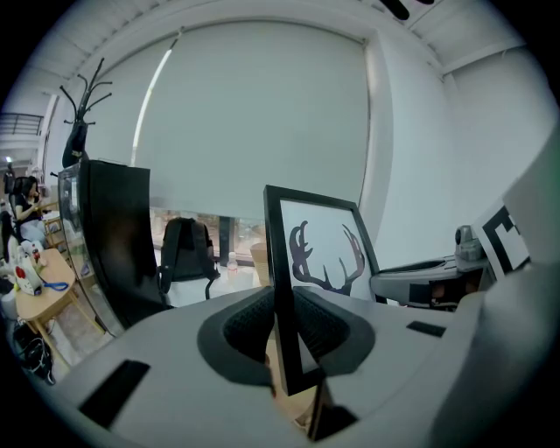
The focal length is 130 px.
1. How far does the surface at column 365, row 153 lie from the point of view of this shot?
75.0 centimetres
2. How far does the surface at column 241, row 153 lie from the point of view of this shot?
69.7 centimetres
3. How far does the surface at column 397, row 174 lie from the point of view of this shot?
57.4 centimetres
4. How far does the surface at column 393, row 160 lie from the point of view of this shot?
58.6 centimetres
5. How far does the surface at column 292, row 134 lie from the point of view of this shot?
69.4 centimetres
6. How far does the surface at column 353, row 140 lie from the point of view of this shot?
72.4 centimetres
